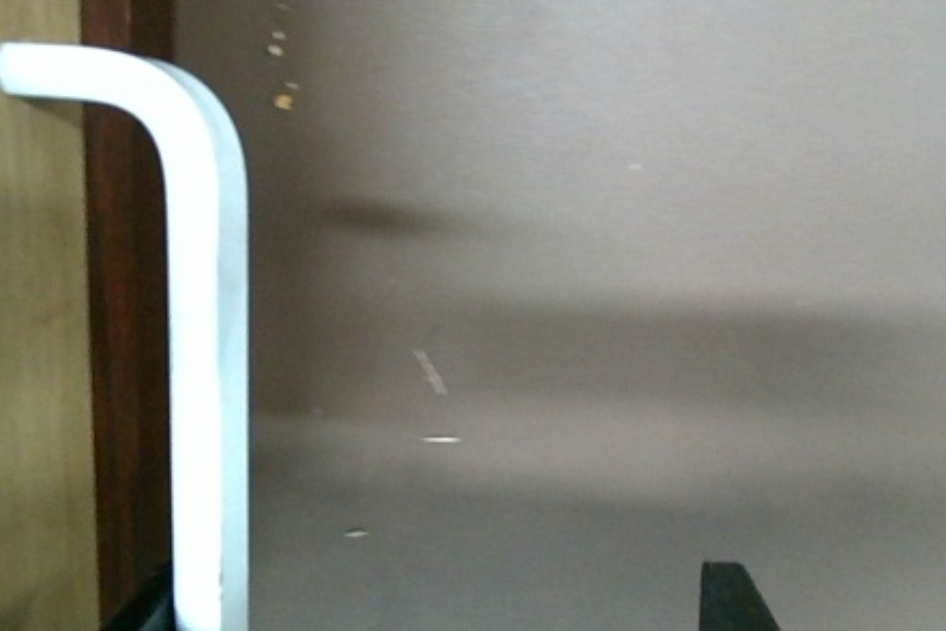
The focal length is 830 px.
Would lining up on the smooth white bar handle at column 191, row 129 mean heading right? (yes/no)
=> no
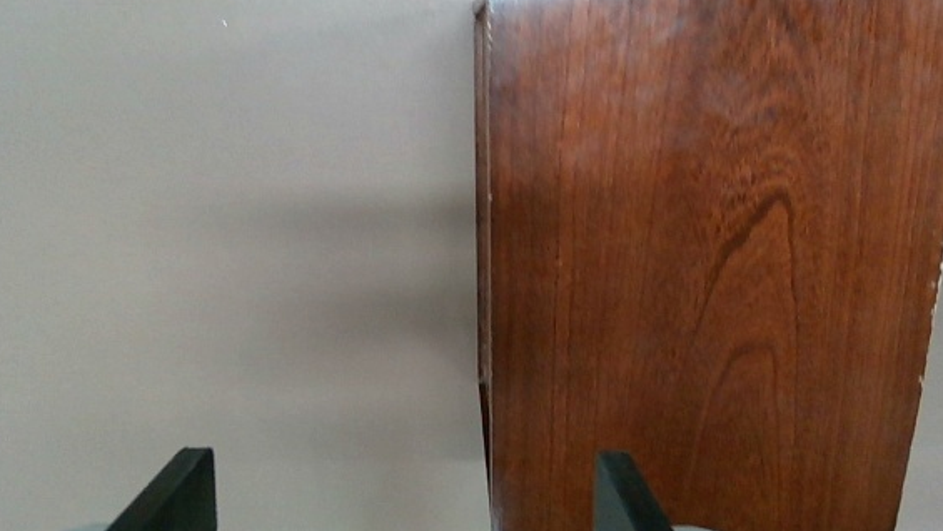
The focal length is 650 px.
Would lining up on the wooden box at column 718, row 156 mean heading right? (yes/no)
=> yes
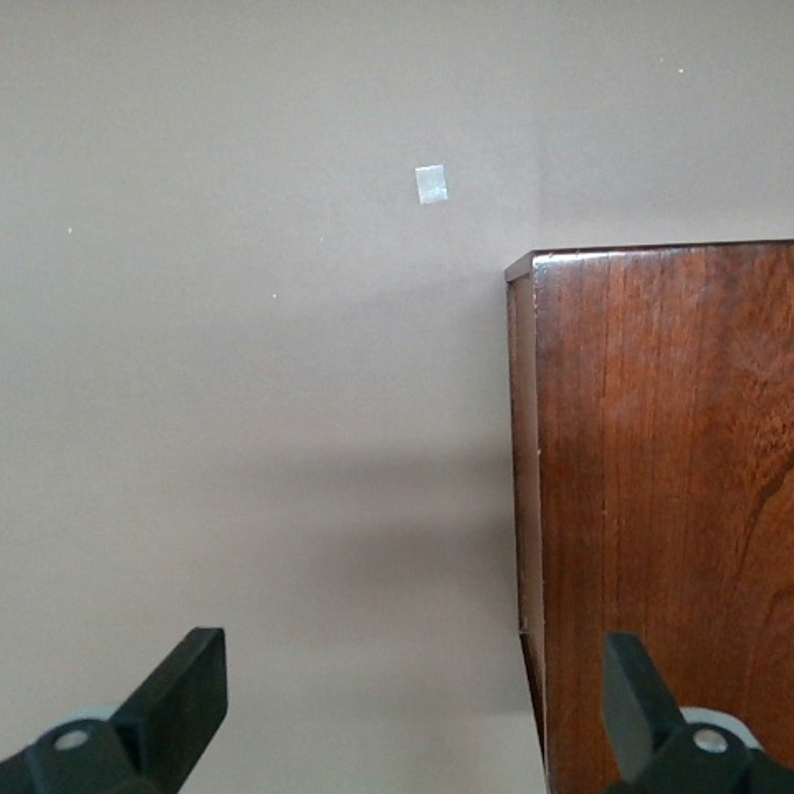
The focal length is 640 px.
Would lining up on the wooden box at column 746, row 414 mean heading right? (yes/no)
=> yes
